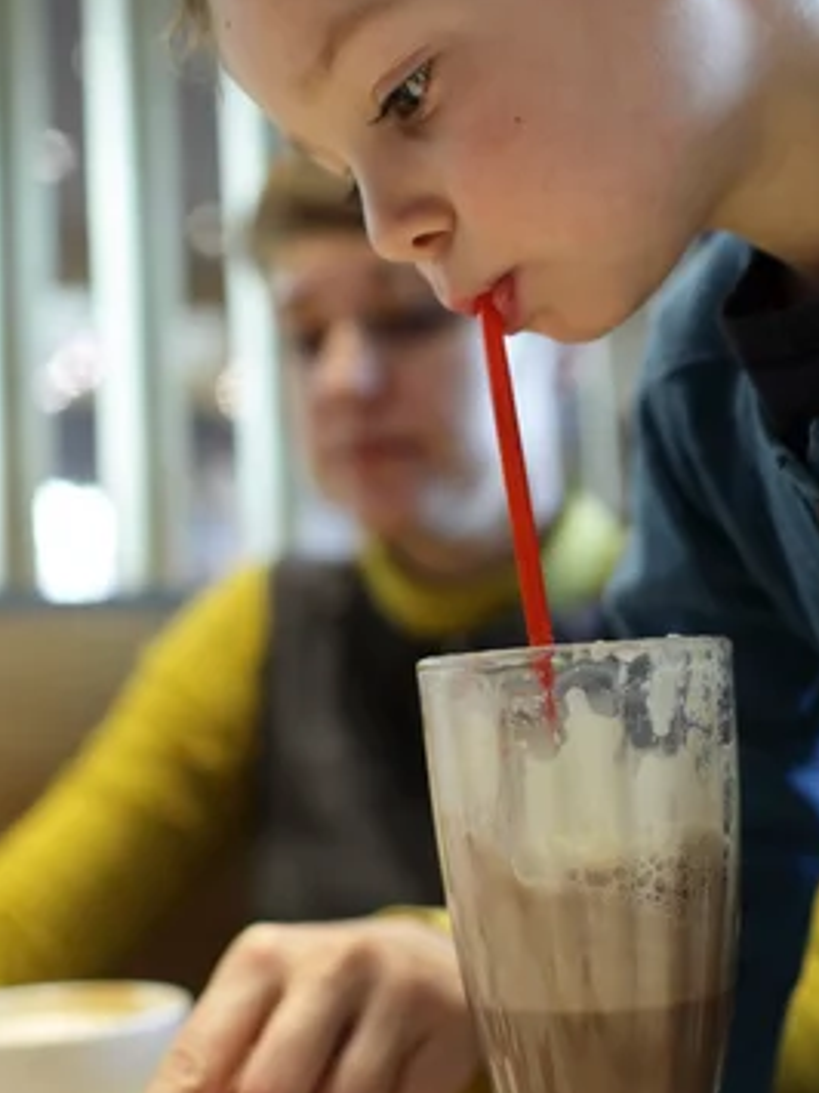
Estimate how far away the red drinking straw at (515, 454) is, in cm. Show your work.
Opposite edges: (488, 297), (542, 647)
Physical size ≈ 13.0 cm
Size in pixels = sqrt((542 - 488)^2 + (647 - 297)^2) = 354 px
Focal length ≈ 1800 px
Depth = focal length * physical size / size in pixels = 1800 * 13.0 / 354 = 66.1 cm
